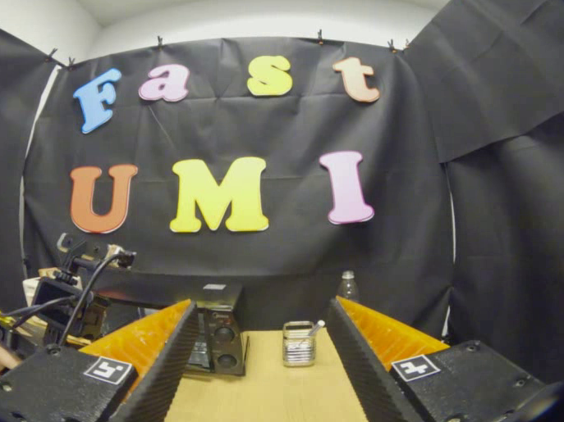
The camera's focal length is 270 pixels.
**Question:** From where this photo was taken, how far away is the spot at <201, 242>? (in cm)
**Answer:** Around 87.9 cm.

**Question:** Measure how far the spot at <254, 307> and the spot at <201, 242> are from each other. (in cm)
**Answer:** Somewhere around 31.5 cm.

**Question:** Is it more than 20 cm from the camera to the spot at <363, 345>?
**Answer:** no

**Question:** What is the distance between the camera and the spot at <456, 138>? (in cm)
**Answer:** About 83.6 cm.

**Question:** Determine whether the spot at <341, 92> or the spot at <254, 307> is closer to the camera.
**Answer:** The nearer one is the spot at <254, 307>.

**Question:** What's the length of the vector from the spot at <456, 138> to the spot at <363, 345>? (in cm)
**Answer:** Straight line: 106.4 cm.

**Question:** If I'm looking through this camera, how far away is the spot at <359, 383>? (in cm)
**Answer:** It's 8.8 cm away.

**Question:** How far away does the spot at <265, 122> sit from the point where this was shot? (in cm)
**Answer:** I'd say 96.3 cm.

